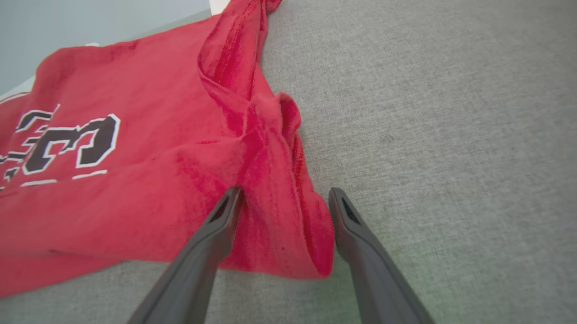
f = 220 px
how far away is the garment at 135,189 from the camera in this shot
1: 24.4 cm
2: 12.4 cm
2
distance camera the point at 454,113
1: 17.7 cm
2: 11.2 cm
2
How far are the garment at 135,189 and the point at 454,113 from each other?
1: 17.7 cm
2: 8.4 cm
1
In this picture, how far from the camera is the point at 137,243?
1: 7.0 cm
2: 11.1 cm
2
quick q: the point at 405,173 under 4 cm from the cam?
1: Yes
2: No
2
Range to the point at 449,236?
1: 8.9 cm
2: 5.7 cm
1
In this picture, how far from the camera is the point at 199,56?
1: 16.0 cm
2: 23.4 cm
1
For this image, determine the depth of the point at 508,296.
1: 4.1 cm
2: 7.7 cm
2
